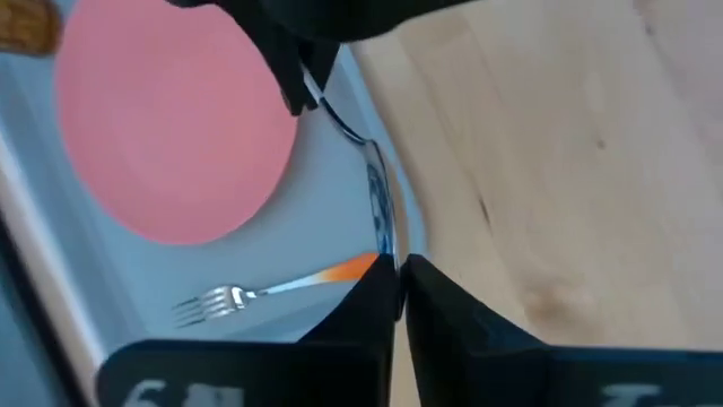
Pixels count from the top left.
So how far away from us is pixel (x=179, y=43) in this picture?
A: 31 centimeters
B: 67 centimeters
A

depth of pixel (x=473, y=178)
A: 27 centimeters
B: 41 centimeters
A

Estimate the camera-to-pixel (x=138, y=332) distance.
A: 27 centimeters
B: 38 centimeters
B

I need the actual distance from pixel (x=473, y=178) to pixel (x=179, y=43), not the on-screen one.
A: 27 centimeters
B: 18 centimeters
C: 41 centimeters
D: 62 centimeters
A

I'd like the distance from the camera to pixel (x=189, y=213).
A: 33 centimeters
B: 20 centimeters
A

